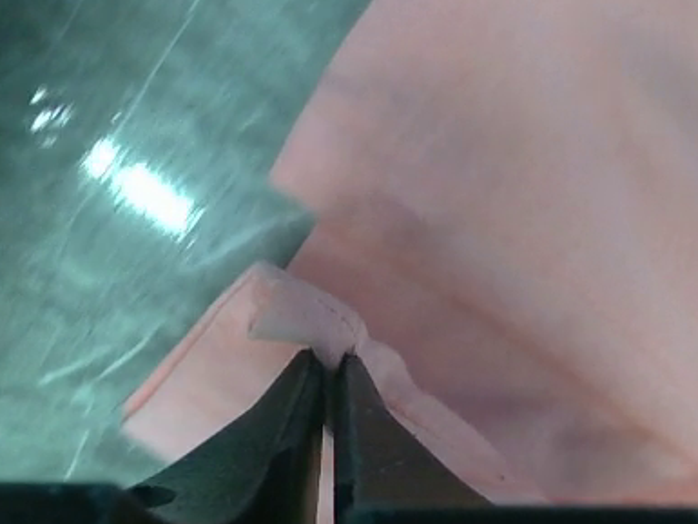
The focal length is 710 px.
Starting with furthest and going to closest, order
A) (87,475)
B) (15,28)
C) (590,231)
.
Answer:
(87,475)
(590,231)
(15,28)

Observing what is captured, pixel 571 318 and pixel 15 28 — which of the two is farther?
pixel 571 318

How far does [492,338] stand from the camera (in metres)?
0.201

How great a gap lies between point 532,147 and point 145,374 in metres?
0.123

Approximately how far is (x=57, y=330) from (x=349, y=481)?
0.457 feet

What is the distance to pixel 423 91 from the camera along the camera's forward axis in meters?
0.178

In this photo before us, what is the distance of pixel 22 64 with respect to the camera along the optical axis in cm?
17.3

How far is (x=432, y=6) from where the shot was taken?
17.2 centimetres

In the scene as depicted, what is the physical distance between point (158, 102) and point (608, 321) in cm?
13.6

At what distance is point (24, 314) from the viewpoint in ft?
0.638

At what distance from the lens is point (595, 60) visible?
17.7cm

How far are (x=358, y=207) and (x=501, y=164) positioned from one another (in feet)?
0.128

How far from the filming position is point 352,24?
17.3 cm

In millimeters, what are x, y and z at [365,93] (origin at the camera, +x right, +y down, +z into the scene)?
(4, -42, 178)

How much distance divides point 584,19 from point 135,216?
12.4 cm

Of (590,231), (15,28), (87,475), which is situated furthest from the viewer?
(87,475)

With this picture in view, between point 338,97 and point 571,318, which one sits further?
point 571,318

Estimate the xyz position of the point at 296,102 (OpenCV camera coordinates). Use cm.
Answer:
(-1.3, -4.0, 17.8)

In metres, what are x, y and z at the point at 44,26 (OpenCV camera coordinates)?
(-0.073, -0.056, 0.171)

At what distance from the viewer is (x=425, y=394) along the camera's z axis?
20.5 cm

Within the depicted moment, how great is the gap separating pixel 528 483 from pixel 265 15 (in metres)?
0.152

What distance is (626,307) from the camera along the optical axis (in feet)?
0.655
